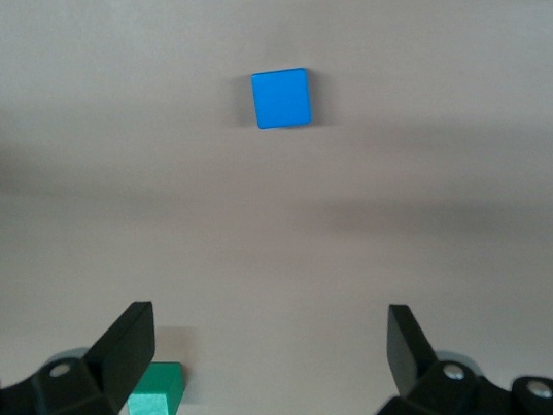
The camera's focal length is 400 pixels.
Question: Someone told to hand over the right one of the blue block at pixel (281, 96) and the green cube at pixel (158, 393), as seen in this photo, gives the blue block at pixel (281, 96). Was that wrong?
Answer: no

Question: Swiping on a touchscreen showing this image from the blue block at pixel (281, 96) straight over to the green cube at pixel (158, 393), would the swipe go right or left?
Answer: left

